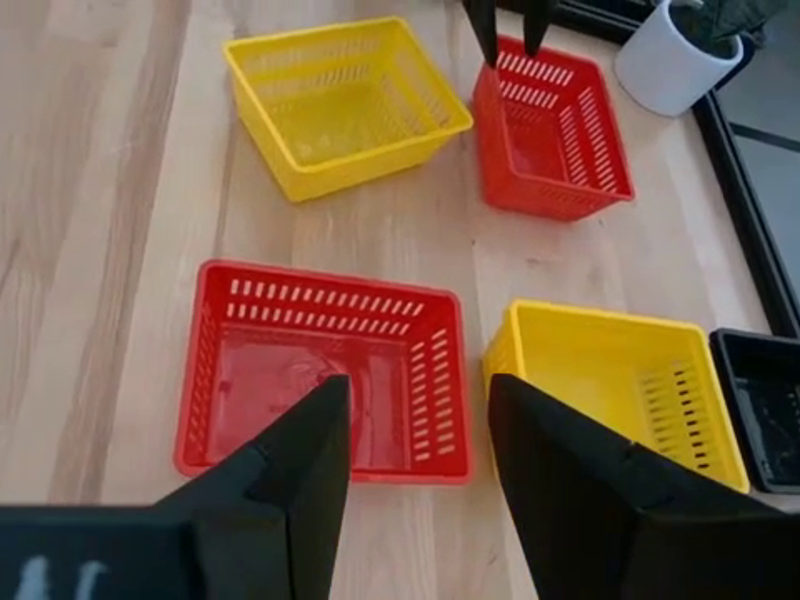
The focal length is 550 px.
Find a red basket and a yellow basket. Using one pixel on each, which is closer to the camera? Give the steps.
Red basket: at (549, 134), depth ≈ 50.3 cm
Yellow basket: at (352, 109), depth ≈ 44.3 cm
Compare the depths: 44.3 < 50.3
Closer: yellow basket
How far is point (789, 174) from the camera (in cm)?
204.3
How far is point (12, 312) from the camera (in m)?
0.300
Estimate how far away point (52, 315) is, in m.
0.306
